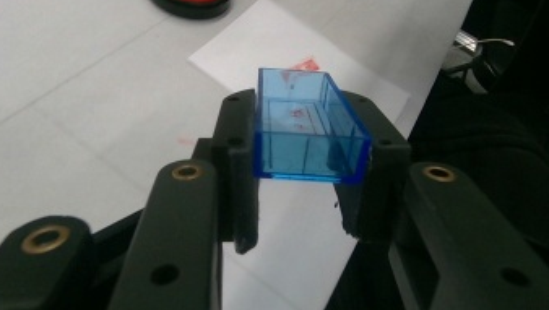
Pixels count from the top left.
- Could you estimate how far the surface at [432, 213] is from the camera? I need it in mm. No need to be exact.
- 68 millimeters.
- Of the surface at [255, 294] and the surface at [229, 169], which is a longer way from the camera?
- The surface at [255, 294].
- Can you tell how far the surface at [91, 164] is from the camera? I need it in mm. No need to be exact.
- 191 millimeters.
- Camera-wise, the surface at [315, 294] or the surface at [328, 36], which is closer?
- The surface at [315, 294].
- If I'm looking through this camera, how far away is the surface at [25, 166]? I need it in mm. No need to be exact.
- 181 millimeters.
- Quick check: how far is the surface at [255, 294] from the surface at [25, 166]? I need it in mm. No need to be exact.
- 137 millimeters.
